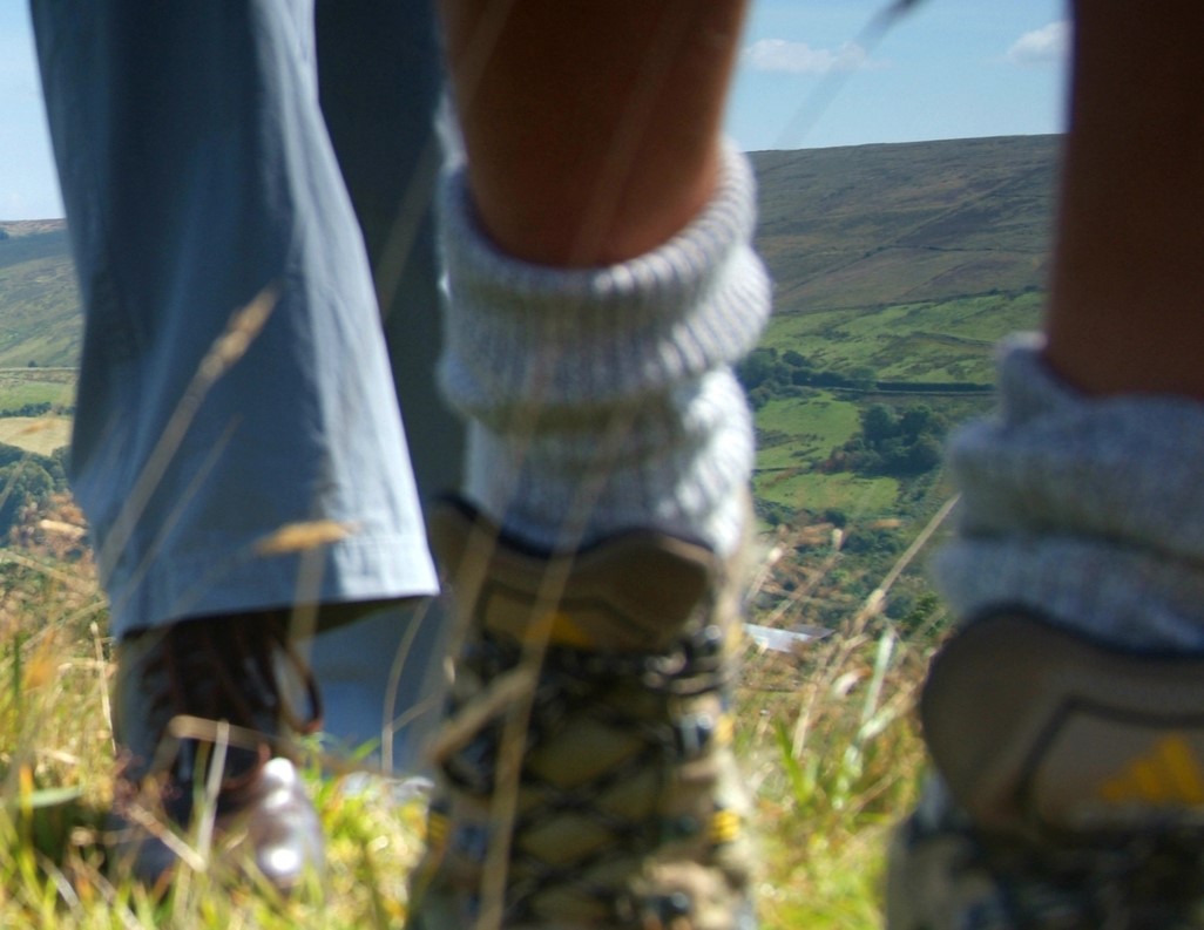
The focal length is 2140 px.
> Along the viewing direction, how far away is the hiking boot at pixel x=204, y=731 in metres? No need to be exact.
Around 1.2 meters
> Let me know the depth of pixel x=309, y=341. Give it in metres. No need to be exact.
Around 1.2 meters
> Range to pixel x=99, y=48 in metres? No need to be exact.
Around 1.2 meters
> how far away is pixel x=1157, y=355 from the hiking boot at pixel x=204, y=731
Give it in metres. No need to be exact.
Around 0.6 meters
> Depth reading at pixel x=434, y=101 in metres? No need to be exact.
Around 1.3 meters
